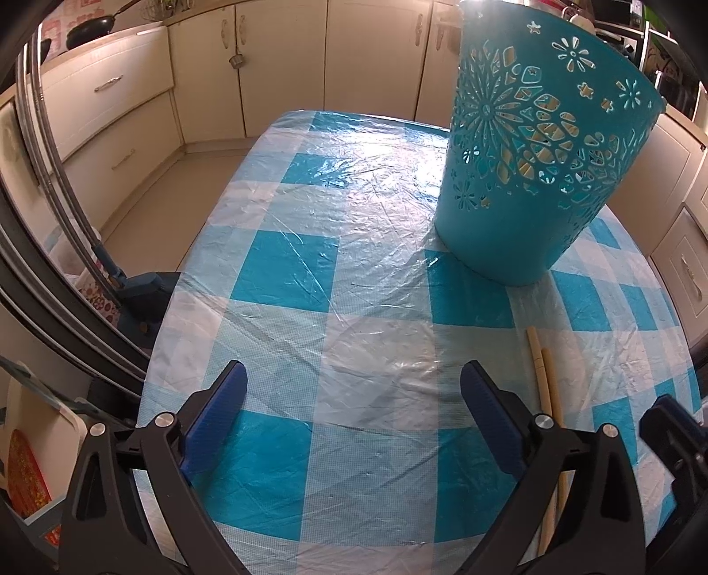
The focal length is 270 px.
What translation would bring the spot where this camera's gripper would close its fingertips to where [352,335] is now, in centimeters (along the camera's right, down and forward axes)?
(0.1, -1.1, 0.4)

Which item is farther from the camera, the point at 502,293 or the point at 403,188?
the point at 403,188

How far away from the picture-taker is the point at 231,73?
0.78m

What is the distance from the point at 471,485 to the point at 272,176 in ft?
0.83

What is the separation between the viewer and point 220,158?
107.8 cm

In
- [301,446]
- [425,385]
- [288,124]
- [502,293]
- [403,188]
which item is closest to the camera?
[301,446]

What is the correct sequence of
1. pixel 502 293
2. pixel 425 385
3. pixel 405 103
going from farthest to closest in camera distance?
1. pixel 405 103
2. pixel 502 293
3. pixel 425 385

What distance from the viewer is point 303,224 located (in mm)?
180

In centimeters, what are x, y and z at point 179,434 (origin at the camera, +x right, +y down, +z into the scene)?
(-5.2, 4.4, 6.1)

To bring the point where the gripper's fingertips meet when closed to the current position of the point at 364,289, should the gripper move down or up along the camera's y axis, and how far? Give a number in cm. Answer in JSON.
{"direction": "up", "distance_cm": 3.3}

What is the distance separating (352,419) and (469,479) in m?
0.06

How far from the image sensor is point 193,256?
0.511ft

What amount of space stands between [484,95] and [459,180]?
0.06 metres

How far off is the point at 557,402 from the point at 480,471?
6.1 centimetres

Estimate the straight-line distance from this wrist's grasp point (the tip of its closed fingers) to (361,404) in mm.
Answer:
25

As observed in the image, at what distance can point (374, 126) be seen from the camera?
0.936 feet

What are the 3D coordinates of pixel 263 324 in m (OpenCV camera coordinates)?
(-0.045, 0.019, 0.133)

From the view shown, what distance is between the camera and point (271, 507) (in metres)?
0.08

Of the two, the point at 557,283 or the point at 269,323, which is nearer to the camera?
the point at 269,323

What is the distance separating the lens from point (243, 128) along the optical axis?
3.332 feet

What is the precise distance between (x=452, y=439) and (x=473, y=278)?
10.1 centimetres

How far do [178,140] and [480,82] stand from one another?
57.10 inches

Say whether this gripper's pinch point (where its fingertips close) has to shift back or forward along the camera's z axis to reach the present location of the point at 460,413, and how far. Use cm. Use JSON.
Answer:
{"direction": "back", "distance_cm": 1.9}

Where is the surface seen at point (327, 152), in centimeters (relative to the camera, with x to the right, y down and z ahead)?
(-2.4, -13.2, 24.2)

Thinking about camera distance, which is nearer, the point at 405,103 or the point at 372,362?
the point at 372,362

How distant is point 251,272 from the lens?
152 millimetres

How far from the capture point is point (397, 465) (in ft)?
0.32
